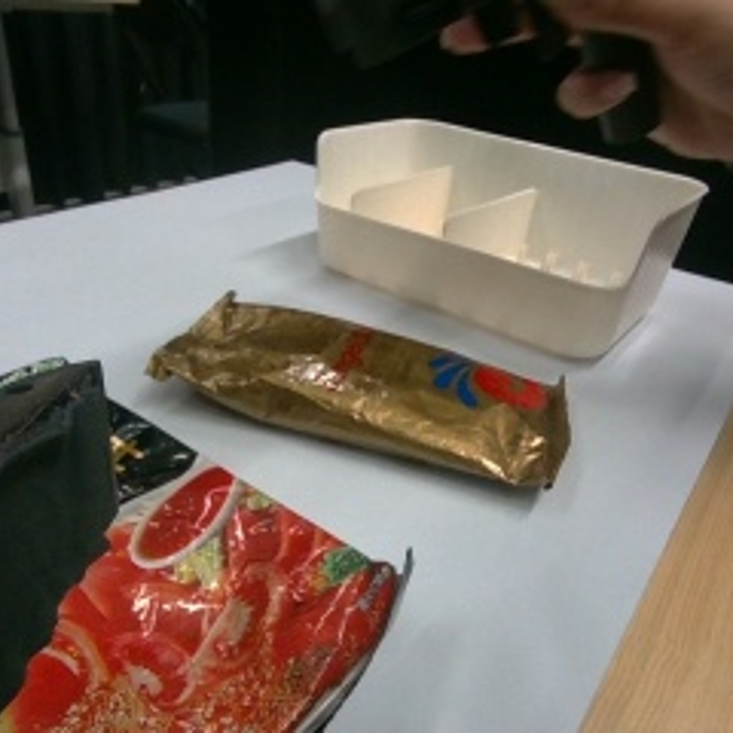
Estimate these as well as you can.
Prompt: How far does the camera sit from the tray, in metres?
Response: I'd estimate 0.385 metres.

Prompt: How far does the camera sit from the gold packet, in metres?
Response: I'd estimate 0.305 metres.

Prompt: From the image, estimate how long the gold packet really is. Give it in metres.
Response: Around 0.194 metres long.

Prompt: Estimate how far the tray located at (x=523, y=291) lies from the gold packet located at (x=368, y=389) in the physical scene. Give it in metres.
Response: They're about 0.131 metres apart.

